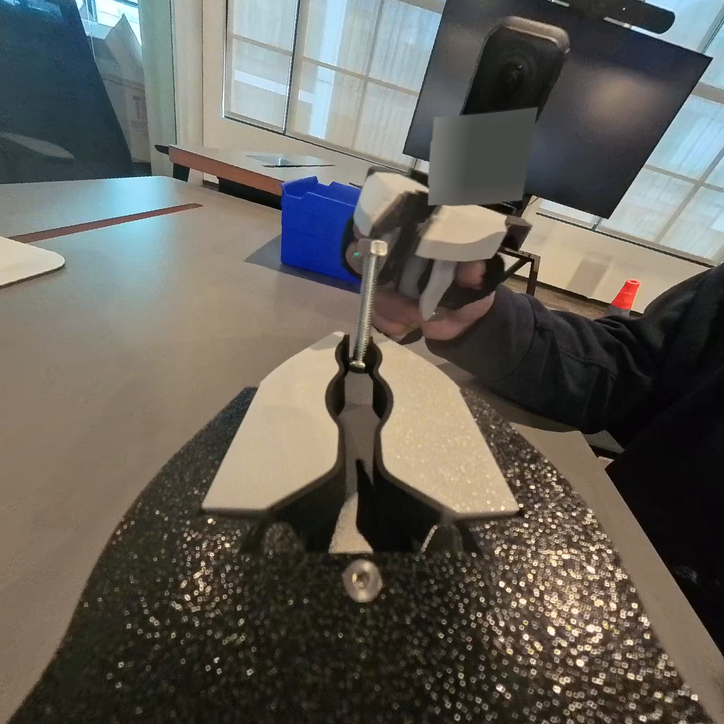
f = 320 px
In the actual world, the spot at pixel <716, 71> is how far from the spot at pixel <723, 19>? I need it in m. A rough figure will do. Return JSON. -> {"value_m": 0.4}
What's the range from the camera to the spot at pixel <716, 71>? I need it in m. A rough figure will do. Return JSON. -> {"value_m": 2.8}
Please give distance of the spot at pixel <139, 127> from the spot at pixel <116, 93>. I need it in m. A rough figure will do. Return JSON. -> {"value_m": 0.3}
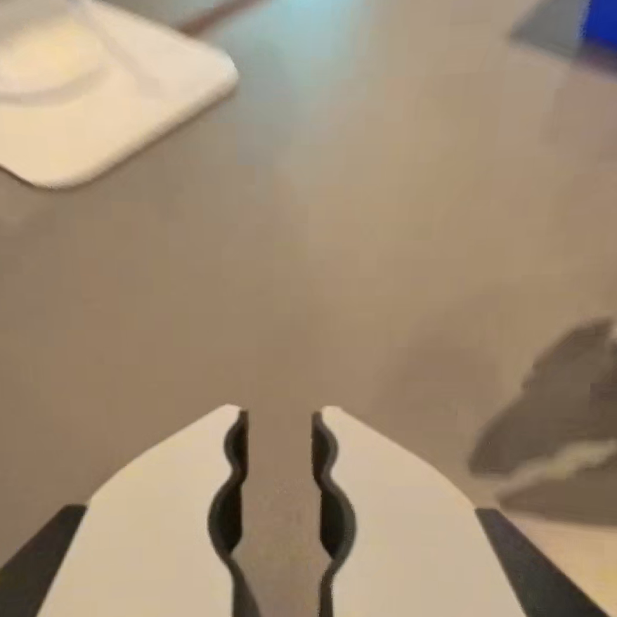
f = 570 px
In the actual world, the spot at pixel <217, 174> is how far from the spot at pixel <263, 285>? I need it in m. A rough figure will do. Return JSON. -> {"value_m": 0.1}
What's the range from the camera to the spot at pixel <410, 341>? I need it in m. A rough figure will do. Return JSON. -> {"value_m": 0.3}
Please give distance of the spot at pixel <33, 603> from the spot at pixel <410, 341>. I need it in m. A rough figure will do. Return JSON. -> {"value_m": 0.2}
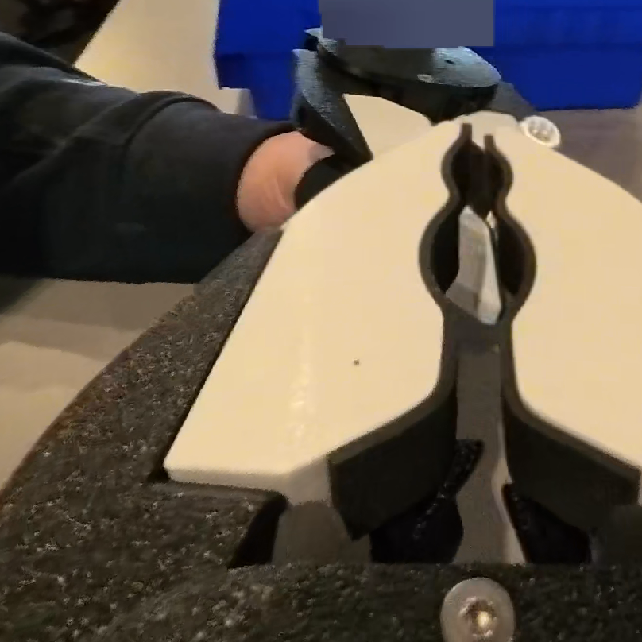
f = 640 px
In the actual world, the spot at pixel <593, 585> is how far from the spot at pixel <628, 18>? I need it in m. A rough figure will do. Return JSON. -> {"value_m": 0.4}
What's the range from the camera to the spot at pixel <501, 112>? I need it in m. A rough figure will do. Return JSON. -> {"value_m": 0.2}
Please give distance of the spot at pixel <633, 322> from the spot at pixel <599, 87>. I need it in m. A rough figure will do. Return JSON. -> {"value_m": 0.4}
